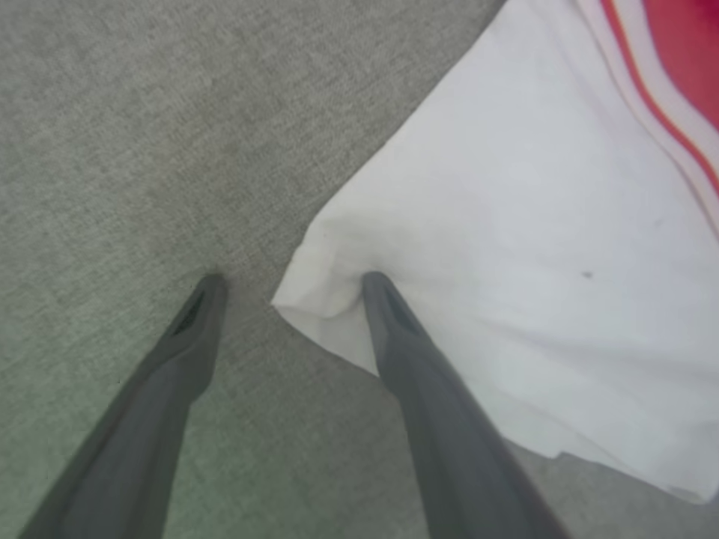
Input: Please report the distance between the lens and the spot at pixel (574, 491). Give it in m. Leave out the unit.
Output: 0.118
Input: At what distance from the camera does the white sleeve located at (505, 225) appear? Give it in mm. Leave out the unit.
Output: 105
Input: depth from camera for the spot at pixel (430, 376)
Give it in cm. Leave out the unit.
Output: 7.3
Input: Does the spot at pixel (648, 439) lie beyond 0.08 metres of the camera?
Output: yes
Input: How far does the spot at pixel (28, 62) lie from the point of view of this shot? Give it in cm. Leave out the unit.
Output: 7.9
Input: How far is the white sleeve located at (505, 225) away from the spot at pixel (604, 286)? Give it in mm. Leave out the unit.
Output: 35
